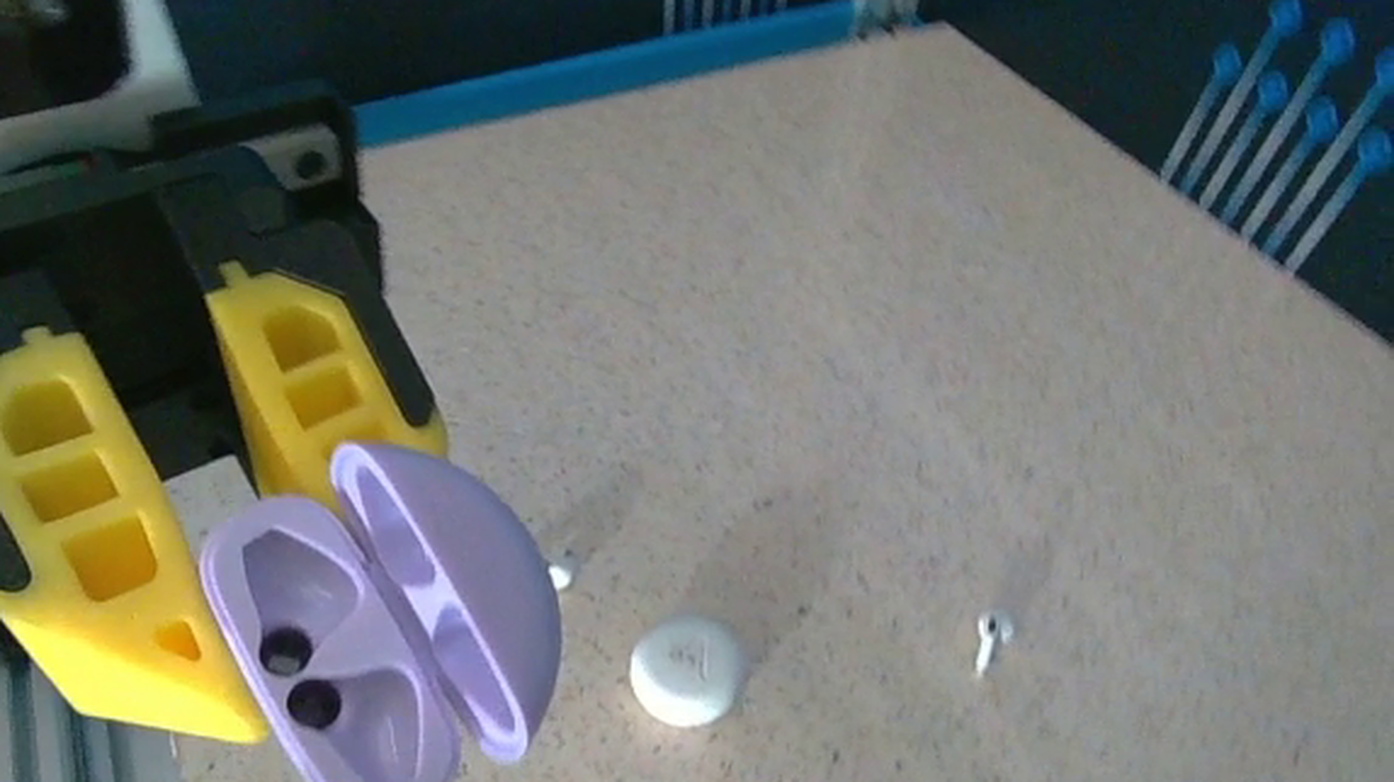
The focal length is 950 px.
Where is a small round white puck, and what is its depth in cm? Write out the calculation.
Pixel: (688, 673)
Edges: (670, 619), (706, 725)
Size in pixels = sqrt((706 - 670)**2 + (725 - 619)**2) = 112 px
Real size ~ 4.8 cm
Distance from the camera = focal length * real size / size in pixels = 950 * 4.8 / 112 = 40.7 cm
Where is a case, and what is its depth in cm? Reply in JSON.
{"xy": [338, 642], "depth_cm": 12.8}
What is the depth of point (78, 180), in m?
0.149
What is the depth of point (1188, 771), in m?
0.400
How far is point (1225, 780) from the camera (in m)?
0.397
